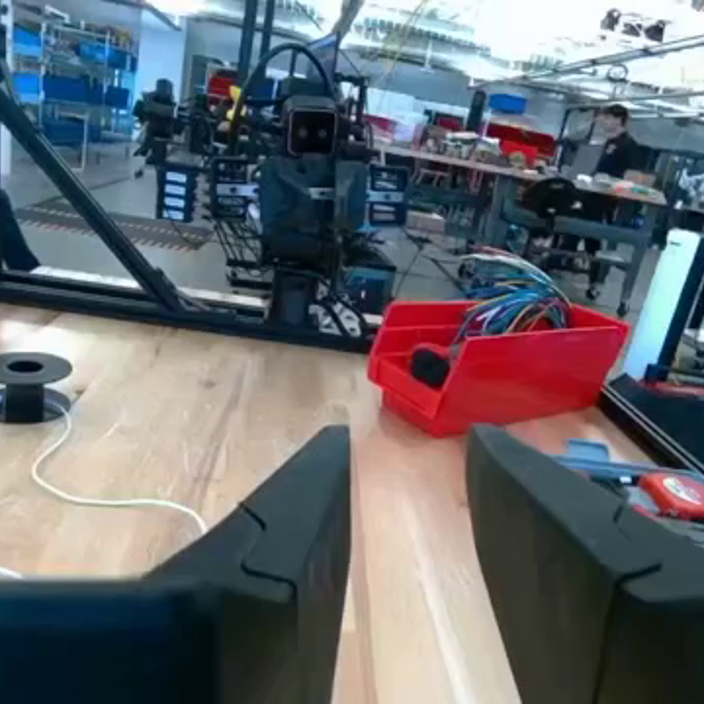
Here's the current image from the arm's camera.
The black spool at pixel (x=18, y=403) right of the gripper? Reply YES or NO.

NO

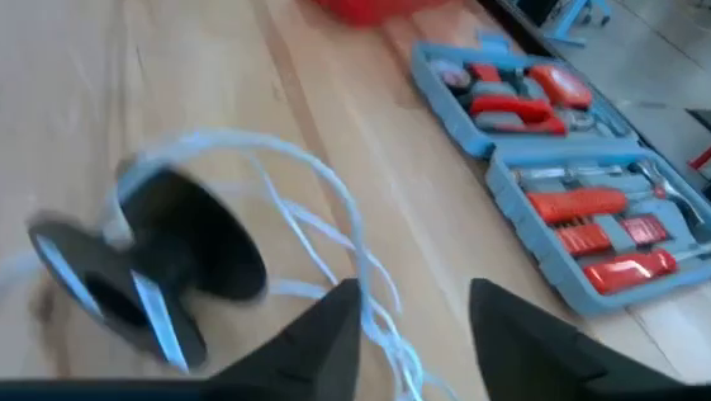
The black spool at pixel (x=192, y=251) right of the gripper? Reply YES or NO.

NO

